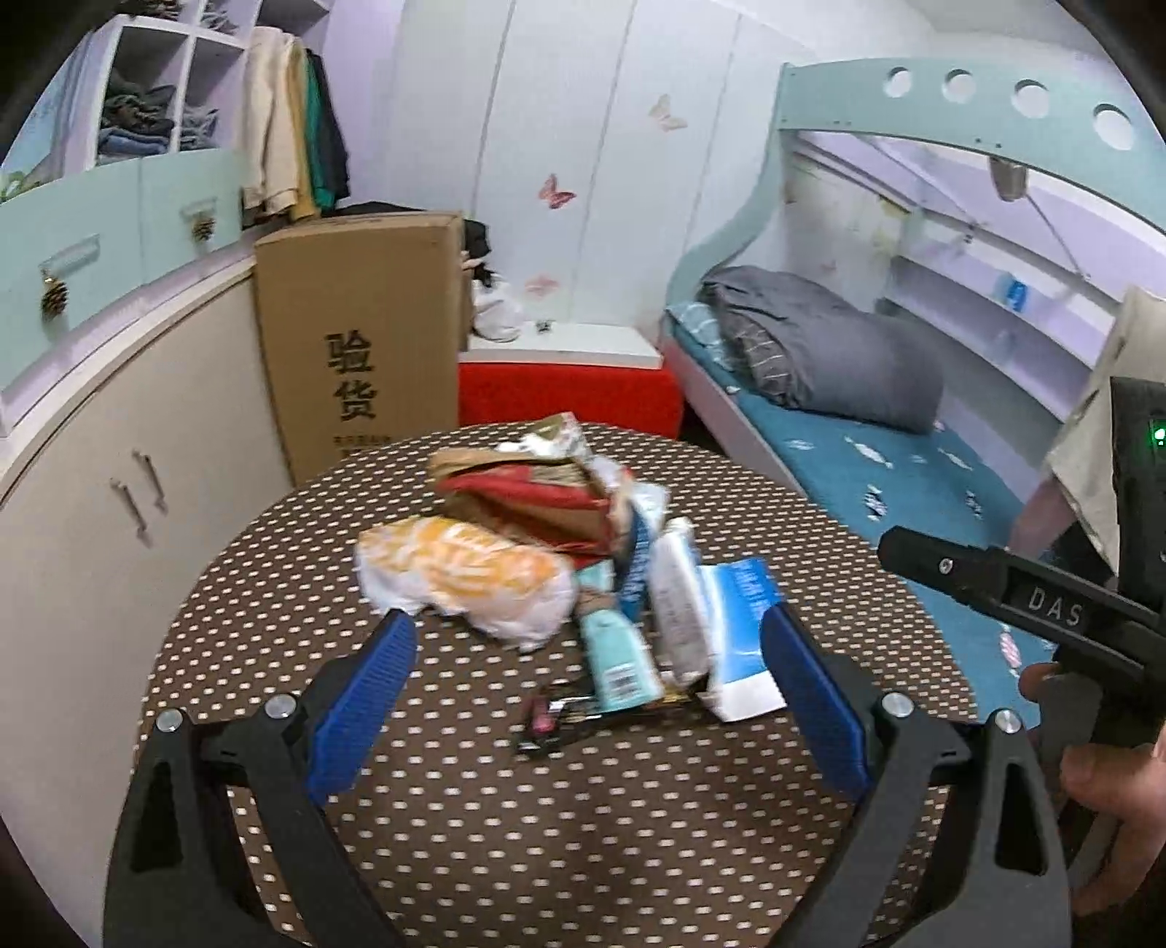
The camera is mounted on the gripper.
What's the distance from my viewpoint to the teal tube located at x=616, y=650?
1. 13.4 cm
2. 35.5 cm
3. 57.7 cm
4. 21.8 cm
4
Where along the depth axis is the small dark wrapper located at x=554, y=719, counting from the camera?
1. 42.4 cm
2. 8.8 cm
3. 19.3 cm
3
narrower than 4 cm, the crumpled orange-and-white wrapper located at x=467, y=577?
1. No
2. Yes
1
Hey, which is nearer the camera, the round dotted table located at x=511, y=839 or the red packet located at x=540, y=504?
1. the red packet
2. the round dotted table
2
